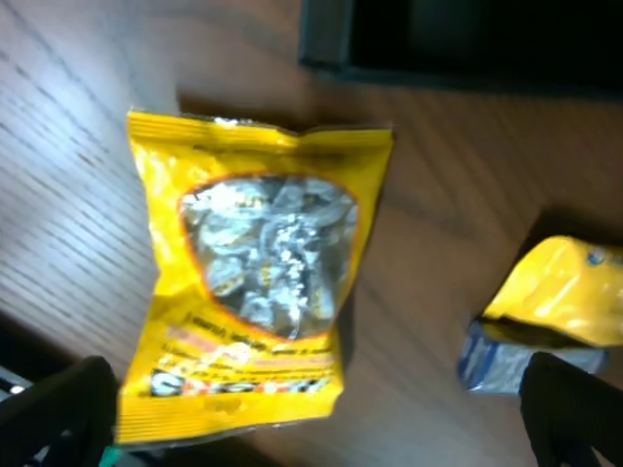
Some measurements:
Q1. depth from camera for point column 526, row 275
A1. The image puts point column 526, row 275 at a depth of 221 millimeters.

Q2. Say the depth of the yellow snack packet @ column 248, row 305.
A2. In this image, the depth of the yellow snack packet @ column 248, row 305 is roughly 189 millimeters.

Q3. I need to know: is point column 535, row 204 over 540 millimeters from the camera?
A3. No

